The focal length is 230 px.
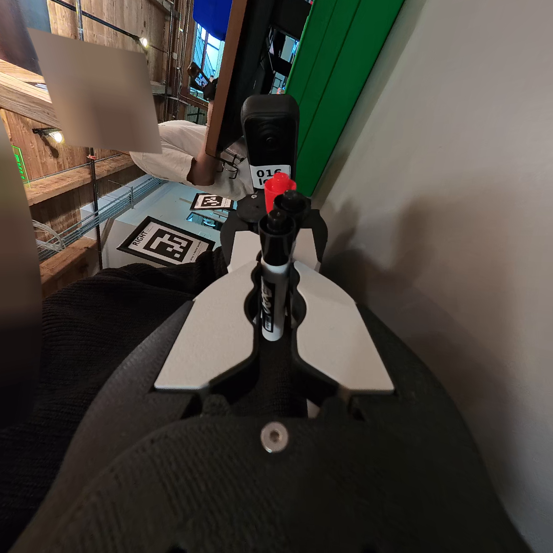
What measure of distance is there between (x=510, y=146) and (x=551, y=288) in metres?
0.072

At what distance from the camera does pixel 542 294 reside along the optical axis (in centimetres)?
8.1

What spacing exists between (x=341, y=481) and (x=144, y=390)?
0.171 ft

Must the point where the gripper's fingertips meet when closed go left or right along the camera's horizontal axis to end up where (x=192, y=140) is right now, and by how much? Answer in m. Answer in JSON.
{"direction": "left", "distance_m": 0.352}

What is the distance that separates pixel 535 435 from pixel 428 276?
0.247 ft

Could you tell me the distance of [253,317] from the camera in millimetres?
107

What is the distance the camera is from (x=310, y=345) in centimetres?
7.7

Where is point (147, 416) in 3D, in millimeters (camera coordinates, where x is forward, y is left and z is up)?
(57, 32, -35)

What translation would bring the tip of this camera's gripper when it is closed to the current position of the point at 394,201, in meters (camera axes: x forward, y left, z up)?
(0.035, -0.092, 0.051)

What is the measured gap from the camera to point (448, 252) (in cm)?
12.2

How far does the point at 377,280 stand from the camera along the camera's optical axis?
0.171m

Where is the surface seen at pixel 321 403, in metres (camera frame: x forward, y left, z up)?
(0.072, -0.014, -0.040)

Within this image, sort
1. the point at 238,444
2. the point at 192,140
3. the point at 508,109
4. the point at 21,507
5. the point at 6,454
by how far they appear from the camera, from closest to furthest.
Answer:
the point at 238,444 < the point at 508,109 < the point at 21,507 < the point at 6,454 < the point at 192,140

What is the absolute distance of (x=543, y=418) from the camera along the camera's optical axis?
0.072 m

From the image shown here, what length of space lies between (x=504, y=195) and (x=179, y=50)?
700.0 centimetres

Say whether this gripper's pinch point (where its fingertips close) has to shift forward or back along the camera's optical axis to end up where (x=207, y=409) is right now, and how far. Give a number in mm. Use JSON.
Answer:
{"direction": "back", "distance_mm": 87}

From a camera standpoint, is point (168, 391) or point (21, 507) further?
point (21, 507)

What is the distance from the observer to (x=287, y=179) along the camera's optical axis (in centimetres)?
12.9

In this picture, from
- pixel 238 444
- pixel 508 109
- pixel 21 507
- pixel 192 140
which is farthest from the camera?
pixel 192 140

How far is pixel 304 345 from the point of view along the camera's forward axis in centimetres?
7.7

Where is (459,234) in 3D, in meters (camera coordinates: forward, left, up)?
(0.119, -0.094, 0.022)

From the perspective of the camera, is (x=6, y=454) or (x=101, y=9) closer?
(x=6, y=454)

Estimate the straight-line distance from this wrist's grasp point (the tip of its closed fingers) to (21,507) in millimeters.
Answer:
268

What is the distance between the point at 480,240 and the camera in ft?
0.354

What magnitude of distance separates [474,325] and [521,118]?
98mm
